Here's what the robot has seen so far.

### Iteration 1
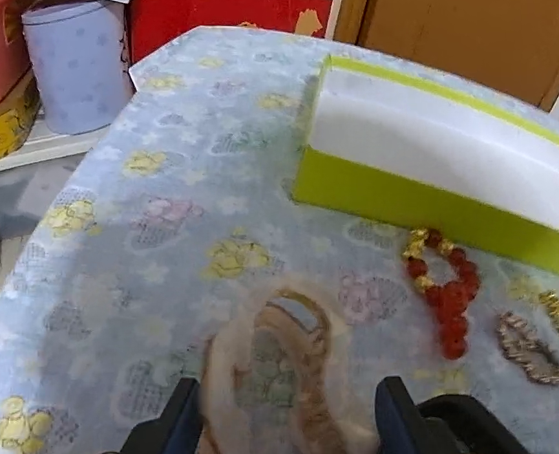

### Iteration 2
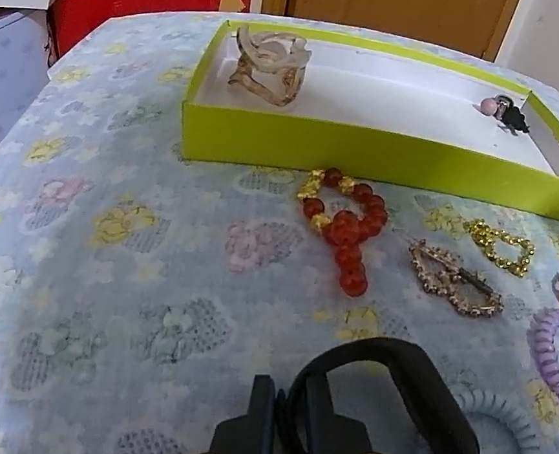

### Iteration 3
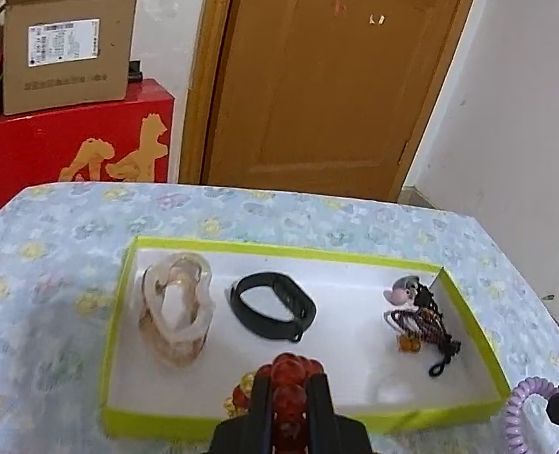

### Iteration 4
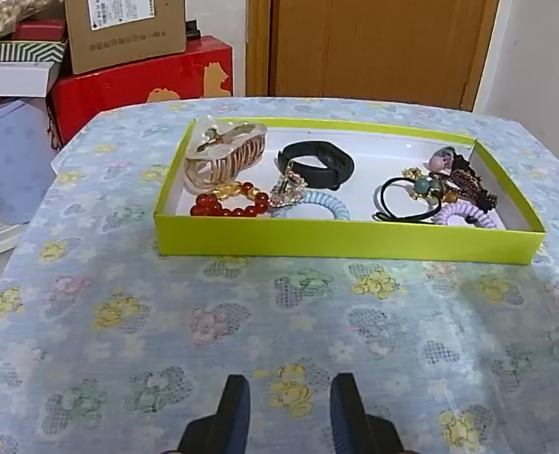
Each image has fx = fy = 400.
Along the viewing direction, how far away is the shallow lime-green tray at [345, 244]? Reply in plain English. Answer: Around 25.4 cm.
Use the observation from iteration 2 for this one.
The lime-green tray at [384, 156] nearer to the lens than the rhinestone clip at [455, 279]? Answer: Nope.
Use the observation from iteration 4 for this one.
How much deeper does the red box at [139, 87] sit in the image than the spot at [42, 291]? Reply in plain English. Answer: Depth difference is 54.0 cm.
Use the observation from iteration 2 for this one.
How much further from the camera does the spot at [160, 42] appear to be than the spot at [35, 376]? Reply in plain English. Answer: Around 21.1 cm deeper.
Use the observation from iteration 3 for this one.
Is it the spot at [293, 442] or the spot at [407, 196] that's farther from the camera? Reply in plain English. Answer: That's the spot at [407, 196].
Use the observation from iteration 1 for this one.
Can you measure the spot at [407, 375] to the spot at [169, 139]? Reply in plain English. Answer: approx 19.1 cm
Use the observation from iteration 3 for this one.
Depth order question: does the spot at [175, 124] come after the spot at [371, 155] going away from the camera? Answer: Nope.
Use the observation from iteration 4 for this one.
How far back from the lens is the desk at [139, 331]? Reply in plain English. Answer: 21.0 cm.
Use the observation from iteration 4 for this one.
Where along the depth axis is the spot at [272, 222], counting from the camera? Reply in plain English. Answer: About 24.1 cm from the camera.
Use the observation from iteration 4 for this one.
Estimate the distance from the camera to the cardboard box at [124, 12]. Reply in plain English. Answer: It's about 67.3 cm away.
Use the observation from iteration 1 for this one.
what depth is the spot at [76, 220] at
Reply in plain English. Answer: 18.2 cm or so.
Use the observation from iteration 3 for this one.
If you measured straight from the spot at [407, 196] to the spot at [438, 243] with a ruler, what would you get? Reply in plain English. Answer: My estimate is 122.1 cm.
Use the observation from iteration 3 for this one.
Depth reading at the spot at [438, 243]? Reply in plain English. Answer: I'd say 45.7 cm.
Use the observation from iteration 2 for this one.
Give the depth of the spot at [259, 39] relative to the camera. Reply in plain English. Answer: That's 25.7 cm.
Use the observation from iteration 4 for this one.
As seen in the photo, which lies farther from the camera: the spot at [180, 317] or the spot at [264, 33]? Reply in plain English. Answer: I'd go with the spot at [264, 33].
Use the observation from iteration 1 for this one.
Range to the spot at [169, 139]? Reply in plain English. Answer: Looks like 23.9 cm.
